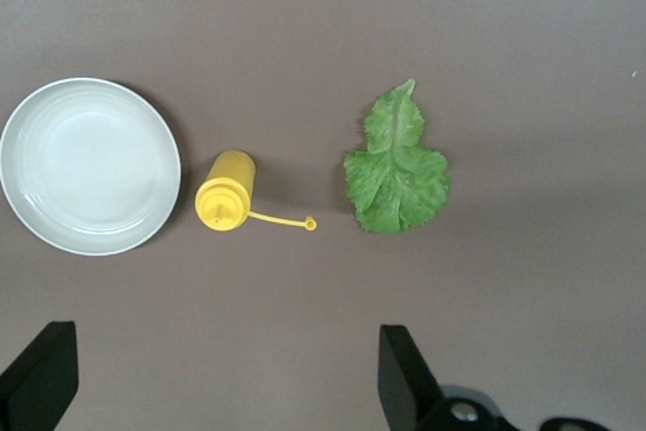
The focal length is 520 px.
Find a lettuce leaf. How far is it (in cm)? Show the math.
Location: (399, 184)
Edge pixels: (370, 113), (416, 225)
Apparent span = sqrt((416 - 370)^2 + (225 - 113)^2) = 121 px
Real span: about 13.8 cm
Depth = focal length * real span / apparent span = 520 * 13.8 / 121 = 59.3 cm
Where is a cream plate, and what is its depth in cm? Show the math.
Location: (90, 159)
Edge pixels: (89, 78), (89, 254)
Apparent span = 254 - 78 = 176 px
Real span: about 19.7 cm
Depth = focal length * real span / apparent span = 520 * 19.7 / 176 = 58.2 cm
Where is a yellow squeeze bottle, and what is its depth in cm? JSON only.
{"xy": [224, 200], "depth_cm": 43.1}
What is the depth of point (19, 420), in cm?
11.5
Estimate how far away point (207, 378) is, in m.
0.64
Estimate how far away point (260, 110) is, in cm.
57.0
